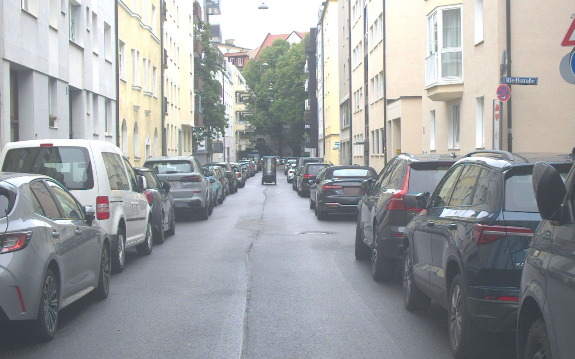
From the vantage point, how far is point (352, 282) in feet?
42.6

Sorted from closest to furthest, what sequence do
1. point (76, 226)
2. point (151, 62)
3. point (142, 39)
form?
point (76, 226), point (142, 39), point (151, 62)

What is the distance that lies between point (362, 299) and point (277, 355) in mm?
3639

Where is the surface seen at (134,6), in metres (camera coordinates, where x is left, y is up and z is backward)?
(6.43, 7.17, -43.59)

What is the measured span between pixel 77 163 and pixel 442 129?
21.5 meters

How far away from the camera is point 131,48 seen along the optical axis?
4401cm

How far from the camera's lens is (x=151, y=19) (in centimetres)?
4958

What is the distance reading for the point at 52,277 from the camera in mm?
8514

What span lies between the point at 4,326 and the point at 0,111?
1507 cm

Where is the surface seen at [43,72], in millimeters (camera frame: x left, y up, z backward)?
(6231, 2644, -26378)

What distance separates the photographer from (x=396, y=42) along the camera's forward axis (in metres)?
47.4

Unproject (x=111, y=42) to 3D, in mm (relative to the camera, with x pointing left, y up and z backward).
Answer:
(6266, 4765, -36961)

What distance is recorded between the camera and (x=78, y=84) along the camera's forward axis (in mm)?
30839

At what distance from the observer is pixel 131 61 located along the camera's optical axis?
44.0m

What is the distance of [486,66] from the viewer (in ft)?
90.7

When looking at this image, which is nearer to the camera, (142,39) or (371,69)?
(142,39)

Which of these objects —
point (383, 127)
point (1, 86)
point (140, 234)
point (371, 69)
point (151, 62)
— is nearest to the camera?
point (140, 234)

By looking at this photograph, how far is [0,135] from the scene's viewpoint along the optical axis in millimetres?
22468

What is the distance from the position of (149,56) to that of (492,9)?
23291 mm

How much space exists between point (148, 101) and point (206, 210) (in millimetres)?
20295

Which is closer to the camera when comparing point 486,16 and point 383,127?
point 486,16

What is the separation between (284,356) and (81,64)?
2495cm

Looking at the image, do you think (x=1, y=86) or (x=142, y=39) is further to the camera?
(x=142, y=39)
